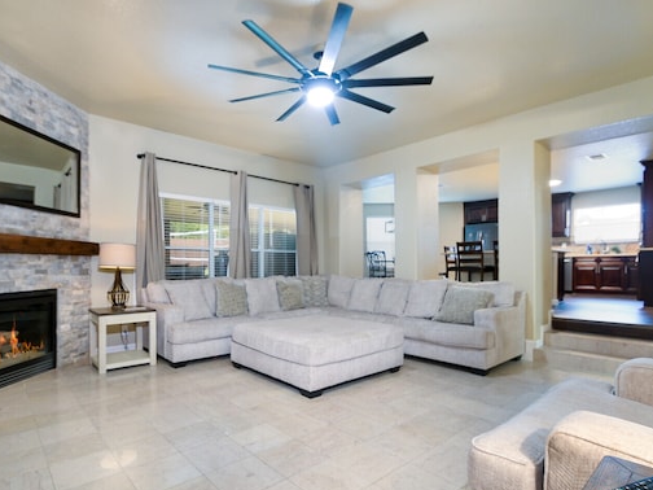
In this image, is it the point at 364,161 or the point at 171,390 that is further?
the point at 364,161

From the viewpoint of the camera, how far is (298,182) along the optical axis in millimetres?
6428

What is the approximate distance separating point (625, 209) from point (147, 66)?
982 centimetres

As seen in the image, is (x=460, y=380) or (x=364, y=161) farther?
(x=364, y=161)

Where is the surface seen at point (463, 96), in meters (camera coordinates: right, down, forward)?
(1.34, -1.46, 3.90)

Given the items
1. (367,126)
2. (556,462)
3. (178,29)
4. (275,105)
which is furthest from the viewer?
(367,126)

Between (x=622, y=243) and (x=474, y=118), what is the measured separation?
21.2 feet

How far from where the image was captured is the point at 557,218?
29.8 feet

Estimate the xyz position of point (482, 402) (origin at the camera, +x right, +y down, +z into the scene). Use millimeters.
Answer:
(1170, 1196, 2920)

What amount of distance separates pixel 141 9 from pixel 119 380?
296cm

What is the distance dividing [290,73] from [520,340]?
3530mm

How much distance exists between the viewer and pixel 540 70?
3.44m

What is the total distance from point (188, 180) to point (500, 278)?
4.08 meters

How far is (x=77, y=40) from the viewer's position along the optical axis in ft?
8.91

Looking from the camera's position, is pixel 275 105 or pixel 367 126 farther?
pixel 367 126

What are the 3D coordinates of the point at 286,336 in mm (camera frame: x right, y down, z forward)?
(-351, 794, 3227)

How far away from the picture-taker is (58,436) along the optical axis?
7.16ft

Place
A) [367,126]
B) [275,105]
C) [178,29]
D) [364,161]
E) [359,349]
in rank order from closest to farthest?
[178,29] < [359,349] < [275,105] < [367,126] < [364,161]

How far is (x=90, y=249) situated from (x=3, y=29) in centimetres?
202

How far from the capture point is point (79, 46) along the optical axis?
2782 mm

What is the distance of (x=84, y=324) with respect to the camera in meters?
3.84

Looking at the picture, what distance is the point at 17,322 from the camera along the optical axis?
10.7ft

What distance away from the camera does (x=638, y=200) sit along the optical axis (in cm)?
853
